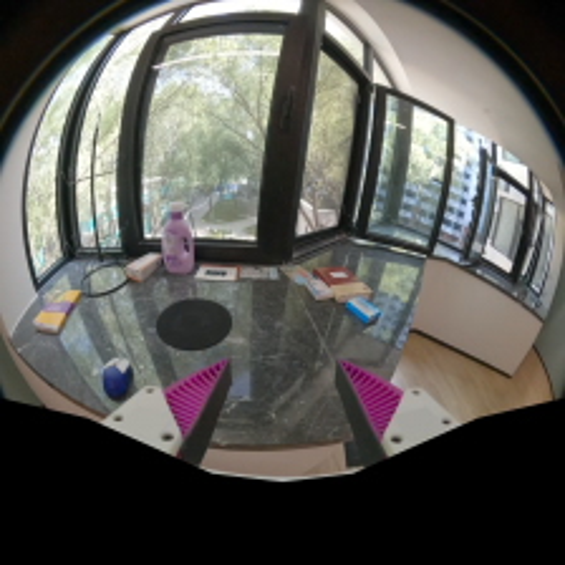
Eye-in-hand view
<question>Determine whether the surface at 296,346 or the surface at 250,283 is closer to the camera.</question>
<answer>surface at 296,346</answer>
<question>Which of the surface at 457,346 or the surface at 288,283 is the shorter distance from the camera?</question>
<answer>surface at 288,283</answer>
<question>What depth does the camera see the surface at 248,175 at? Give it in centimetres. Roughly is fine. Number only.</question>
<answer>79</answer>
